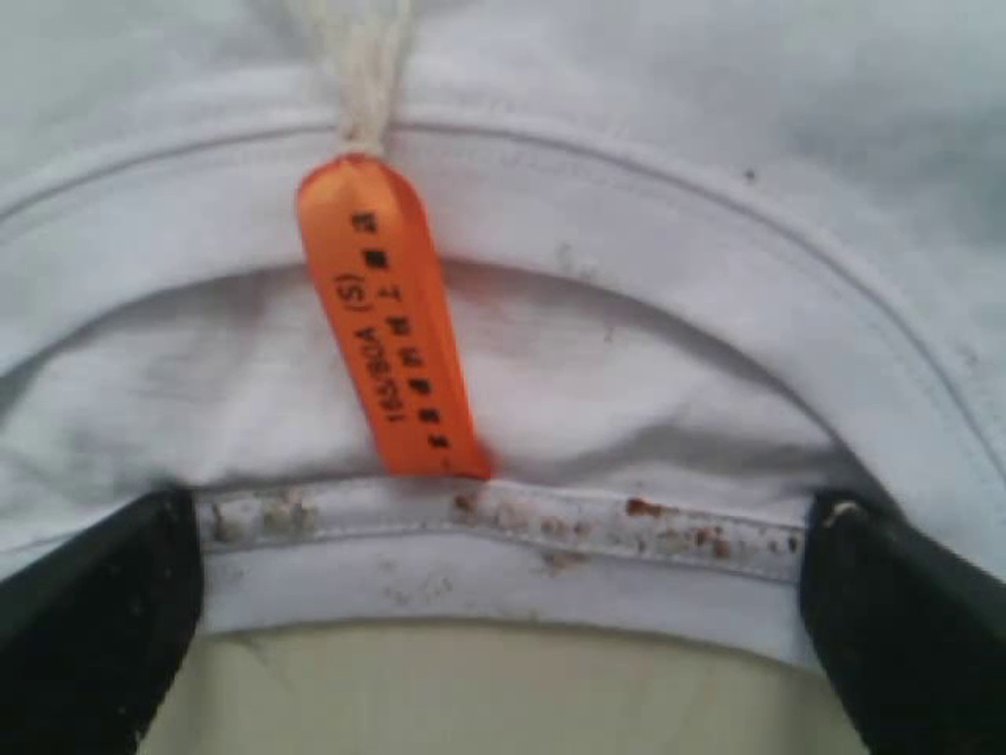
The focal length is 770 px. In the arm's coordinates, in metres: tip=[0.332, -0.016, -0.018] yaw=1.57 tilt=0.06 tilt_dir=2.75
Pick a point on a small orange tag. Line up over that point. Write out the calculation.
Small orange tag: at (368, 244)
Spot straight below the gripper: (510, 549)
Gap right in the image ≈ -0.017 m
Gap up in the image ≈ 0.051 m
Image right, in the arm's axes = (cos(yaw), sin(yaw)) = (cos(1.57), sin(1.57)) = (0.001, 1.000)
Image up, in the arm's axes = (-sin(yaw), cos(yaw)) = (-1.000, 0.001)
Move = gap right · image right + gap up · image up = -0.017 · (0.001, 1.000) + 0.051 · (-1.000, 0.001) = (-0.051, -0.017) m
Target = tip + move = (0.332, -0.016) + (-0.051, -0.017) = (0.281, -0.033) m
Distance to move = √((-0.051)² + (-0.017)²) = 0.054 m
Lined up to begin with (within 0.02 m)? 0.054 ≥ 0.02, so no
